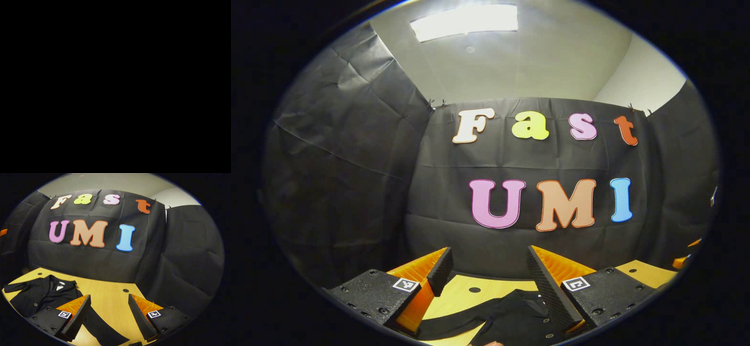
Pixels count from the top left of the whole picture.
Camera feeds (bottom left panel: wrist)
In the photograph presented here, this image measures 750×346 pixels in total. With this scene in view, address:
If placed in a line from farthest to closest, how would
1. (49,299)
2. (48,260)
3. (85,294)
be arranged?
(48,260)
(85,294)
(49,299)

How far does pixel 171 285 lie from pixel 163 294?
0.147 m

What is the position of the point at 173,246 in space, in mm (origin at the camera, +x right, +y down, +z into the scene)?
(655, -183, 717)

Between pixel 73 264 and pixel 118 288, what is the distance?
21.36 inches

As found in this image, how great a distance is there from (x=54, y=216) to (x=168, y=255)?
1.444m

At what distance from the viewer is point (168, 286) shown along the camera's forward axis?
676 mm

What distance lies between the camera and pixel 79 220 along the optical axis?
0.678 m

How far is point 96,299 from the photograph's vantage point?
0.442 meters

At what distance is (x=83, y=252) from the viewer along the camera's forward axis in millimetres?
747

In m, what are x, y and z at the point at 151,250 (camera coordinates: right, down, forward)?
(0.405, -0.120, 0.833)

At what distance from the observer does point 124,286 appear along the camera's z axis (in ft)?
2.335

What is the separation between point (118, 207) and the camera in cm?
70.1

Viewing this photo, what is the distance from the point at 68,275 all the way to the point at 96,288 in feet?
1.100

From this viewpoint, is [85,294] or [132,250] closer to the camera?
[85,294]

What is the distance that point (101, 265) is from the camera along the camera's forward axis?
789mm

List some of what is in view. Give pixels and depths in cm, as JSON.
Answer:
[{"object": "wooden table", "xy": [110, 297], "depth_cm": 49.0}]

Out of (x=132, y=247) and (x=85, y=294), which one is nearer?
(x=85, y=294)

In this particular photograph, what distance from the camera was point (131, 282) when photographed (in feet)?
2.862
